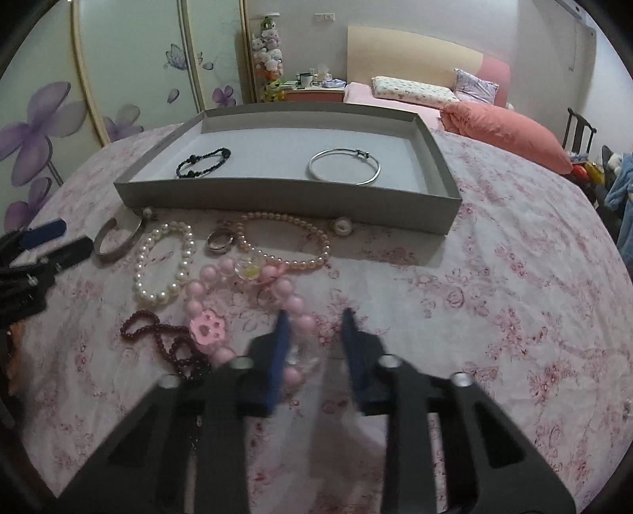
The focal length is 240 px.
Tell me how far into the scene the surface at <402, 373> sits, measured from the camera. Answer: Approximately 0.071 metres
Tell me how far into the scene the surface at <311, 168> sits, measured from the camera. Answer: Approximately 0.214 metres
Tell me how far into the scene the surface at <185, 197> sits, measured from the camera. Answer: Approximately 0.182 metres
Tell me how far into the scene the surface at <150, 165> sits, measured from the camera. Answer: Approximately 0.235 metres
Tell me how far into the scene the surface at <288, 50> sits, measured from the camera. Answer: Approximately 1.511 metres
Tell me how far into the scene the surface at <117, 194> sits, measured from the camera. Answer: Approximately 0.231 metres
